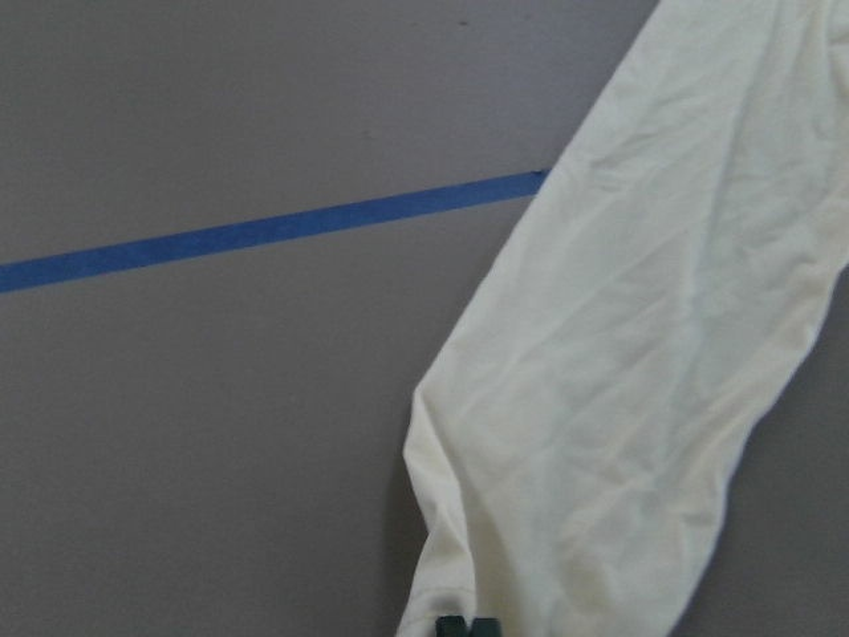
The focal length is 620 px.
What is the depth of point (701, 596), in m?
0.19
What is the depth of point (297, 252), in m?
0.21
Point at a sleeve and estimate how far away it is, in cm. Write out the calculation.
Position in the image: (624, 385)
Endpoints: (497, 258), (779, 394)
Size in the image = √((779 − 497)² + (394 − 258)²) = 313 px
Actual size ≈ 11.0 cm
Distance from the camera = focal length × actual size ÷ size in the image = 620 × 11.0 ÷ 313 = 21.8 cm
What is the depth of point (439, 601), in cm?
16.7
